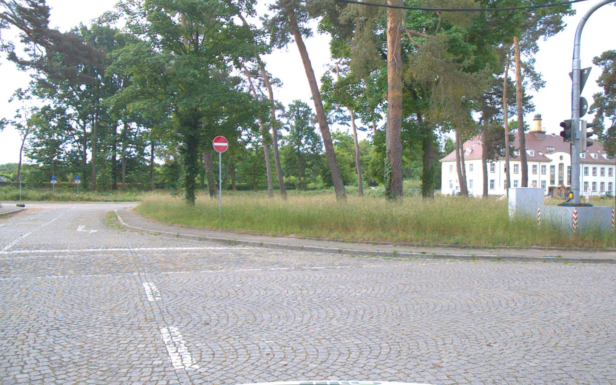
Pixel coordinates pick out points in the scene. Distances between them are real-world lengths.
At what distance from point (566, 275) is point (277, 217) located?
966 cm

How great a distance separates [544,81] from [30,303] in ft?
175

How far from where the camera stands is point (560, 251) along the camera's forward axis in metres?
13.5

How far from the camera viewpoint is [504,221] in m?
15.1

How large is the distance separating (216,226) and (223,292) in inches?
442

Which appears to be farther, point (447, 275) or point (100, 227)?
point (100, 227)

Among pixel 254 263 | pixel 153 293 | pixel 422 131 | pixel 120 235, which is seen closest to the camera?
pixel 153 293

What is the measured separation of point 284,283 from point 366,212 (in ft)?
25.6

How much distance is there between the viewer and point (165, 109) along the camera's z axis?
21.7m

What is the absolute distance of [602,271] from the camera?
10275mm

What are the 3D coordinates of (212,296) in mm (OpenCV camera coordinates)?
(-1443, 1476, 7471)

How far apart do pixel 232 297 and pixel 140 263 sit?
164 inches

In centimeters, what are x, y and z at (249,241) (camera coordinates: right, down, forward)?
(-192, 149, 1560)

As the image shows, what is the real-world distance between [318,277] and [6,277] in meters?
5.33

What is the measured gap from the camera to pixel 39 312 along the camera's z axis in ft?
20.9

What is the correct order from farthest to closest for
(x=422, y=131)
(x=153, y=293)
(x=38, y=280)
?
(x=422, y=131) → (x=38, y=280) → (x=153, y=293)

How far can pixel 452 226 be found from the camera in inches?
597

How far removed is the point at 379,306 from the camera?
689 cm

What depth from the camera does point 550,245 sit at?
45.9ft

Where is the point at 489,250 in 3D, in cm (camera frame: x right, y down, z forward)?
(470, 154, 1379)

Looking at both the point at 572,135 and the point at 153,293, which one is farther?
the point at 572,135

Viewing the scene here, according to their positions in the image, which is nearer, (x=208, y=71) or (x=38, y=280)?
(x=38, y=280)

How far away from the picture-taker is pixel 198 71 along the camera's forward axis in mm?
20717
